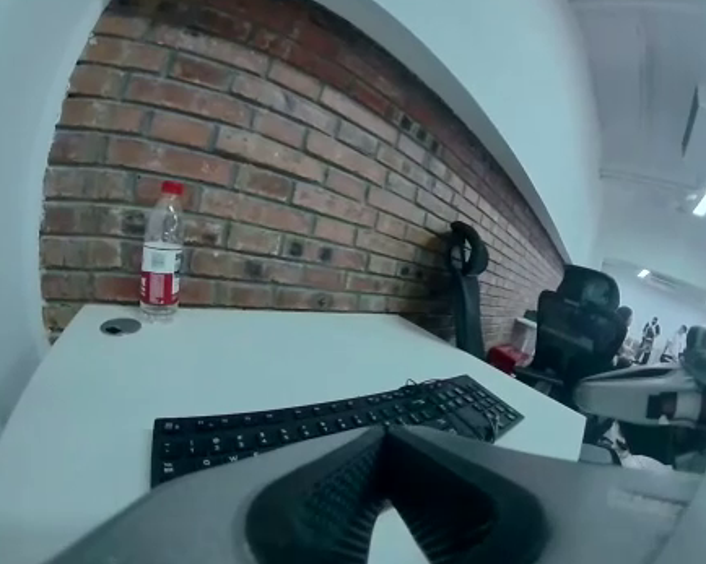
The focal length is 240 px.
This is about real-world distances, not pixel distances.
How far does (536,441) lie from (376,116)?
756mm

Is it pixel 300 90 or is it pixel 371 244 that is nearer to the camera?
pixel 300 90

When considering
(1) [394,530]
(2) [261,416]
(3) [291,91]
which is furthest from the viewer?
(3) [291,91]

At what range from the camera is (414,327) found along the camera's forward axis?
69.9cm

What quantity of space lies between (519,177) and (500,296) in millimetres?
706

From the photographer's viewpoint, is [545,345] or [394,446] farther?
[545,345]

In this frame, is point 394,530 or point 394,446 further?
point 394,530

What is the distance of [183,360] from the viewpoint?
11.41 inches

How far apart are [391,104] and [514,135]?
482mm

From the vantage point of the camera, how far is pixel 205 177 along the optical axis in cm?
41.8

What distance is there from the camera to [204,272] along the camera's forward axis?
45.6cm

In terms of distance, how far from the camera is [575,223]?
165.0 cm

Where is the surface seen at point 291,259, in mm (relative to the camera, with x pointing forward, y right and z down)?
(557, -138, -53)

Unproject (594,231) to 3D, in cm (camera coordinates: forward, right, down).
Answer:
(269.0, 354.5, -86.9)

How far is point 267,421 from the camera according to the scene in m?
0.196

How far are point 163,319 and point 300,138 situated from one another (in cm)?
43.4

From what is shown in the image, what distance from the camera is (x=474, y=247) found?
65.7 cm

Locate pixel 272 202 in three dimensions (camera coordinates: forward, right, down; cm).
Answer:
(50.1, -16.7, -16.6)

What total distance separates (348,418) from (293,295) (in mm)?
395

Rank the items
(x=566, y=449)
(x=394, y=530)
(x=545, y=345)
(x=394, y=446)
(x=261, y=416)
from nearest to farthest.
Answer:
(x=394, y=446) < (x=394, y=530) < (x=261, y=416) < (x=566, y=449) < (x=545, y=345)

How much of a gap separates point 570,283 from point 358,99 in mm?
1176

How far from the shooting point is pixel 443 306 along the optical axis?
37.82 inches

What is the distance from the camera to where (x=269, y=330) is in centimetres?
44.9
